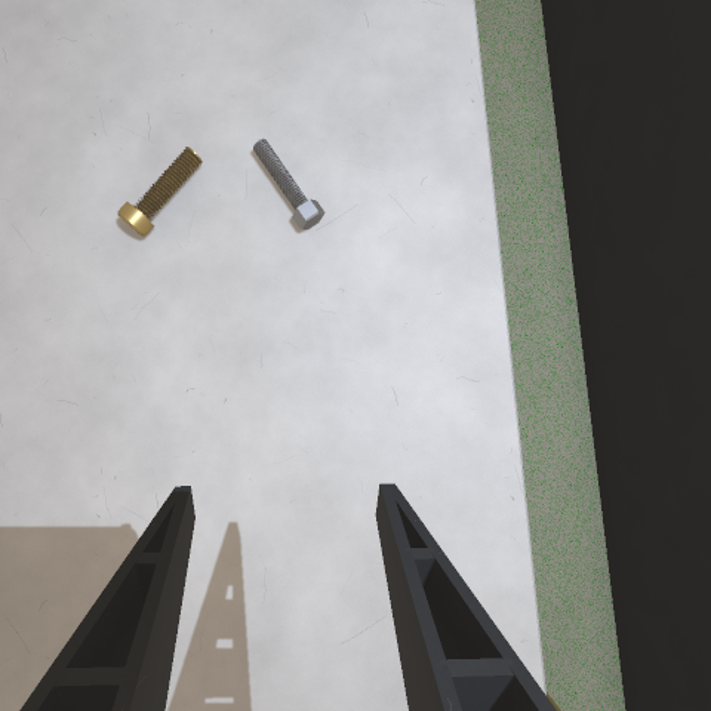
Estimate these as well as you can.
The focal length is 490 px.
Q1. How far forward, along the gripper's axis, is the bolt at column 289, row 187 from the tips of the jaws? (Unit: cm) Digits only.
A1. 27.6

Q2. need to line up on the bolt at column 160, row 191, how much each way
(Unit: cm) Digits only. Use signs: + is right and down.
A2. (-8.8, -1.1)

Q3. Checking alignment with the point at column 246, row 237: does the arm go left or right?
A3. left

Q4. How far does the arm still need to advance before the fingertips are even with the bolt at column 160, row 191? (Unit: cm) Digits only.
A4. 28.0

Q5. Distance, please: fingertips to the point at column 58, row 296. (Unit: cm) Digits only.
A5. 31.2

Q6. Along the approach direction, how far is the point at column 208, row 224 past the fingertips? (Unit: cm) Digits only.
A6. 28.0

